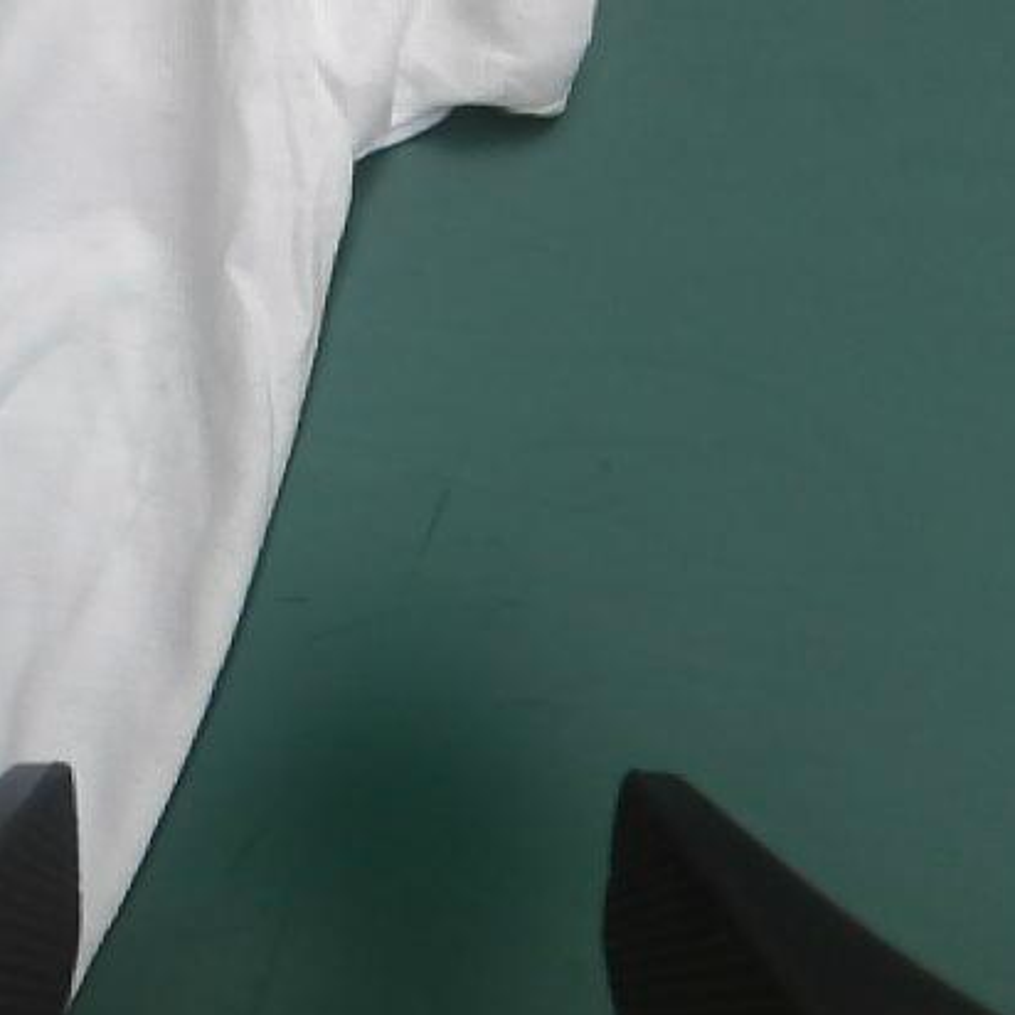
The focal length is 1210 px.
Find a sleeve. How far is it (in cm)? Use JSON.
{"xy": [400, 60], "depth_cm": 25.2}
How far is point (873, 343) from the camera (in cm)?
26.3
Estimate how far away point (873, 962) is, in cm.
8.5
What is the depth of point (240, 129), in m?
0.259
